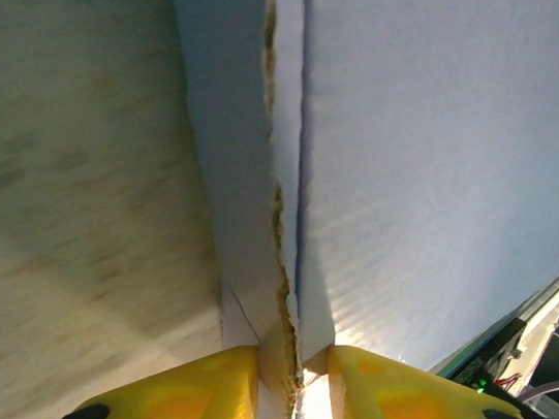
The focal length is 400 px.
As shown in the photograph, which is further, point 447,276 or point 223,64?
point 447,276

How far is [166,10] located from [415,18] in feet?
0.134

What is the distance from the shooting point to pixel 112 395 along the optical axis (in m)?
0.066

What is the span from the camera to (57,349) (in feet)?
0.263

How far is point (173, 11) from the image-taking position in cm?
6.8

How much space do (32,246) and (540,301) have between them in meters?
0.464

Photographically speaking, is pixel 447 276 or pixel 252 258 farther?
pixel 447 276

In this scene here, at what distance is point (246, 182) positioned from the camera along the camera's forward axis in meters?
0.070

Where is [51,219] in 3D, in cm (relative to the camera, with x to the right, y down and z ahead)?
(-3.9, 0.2, 6.9)

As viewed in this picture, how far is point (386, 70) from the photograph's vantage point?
66 millimetres

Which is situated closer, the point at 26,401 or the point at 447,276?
the point at 26,401

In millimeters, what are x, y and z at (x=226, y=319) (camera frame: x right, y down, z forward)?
(-13, 28, 103)

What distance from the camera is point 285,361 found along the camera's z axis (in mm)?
82

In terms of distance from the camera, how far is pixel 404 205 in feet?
0.281

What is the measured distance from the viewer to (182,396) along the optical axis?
6.9 cm

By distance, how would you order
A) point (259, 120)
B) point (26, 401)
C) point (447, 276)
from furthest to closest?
point (447, 276) > point (26, 401) > point (259, 120)

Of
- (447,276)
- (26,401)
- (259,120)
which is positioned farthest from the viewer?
(447,276)

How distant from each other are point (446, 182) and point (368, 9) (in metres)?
0.048

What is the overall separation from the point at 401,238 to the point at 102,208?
0.063 m

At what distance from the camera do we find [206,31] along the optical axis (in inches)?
2.46

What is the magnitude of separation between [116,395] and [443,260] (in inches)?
3.40

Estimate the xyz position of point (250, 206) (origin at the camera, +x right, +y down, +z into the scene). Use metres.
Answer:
(-0.005, 0.000, 0.072)
